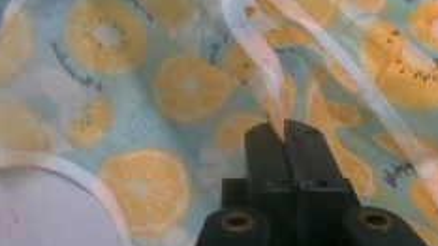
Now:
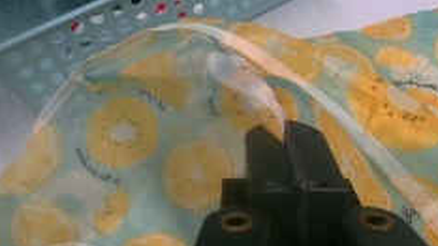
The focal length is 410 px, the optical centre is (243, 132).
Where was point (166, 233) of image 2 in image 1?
[155, 149]
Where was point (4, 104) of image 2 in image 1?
out of view
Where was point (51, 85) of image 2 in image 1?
out of view
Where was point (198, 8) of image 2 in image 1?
out of view
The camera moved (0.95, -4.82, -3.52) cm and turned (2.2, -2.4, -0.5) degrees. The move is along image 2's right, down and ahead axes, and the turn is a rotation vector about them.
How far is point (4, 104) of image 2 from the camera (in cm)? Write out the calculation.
In image 1: out of view, so can't triangulate
Depth by eye ≈ 33.9 cm
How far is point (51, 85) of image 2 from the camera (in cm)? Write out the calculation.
In image 1: out of view, so can't triangulate
Depth by eye ≈ 29.8 cm
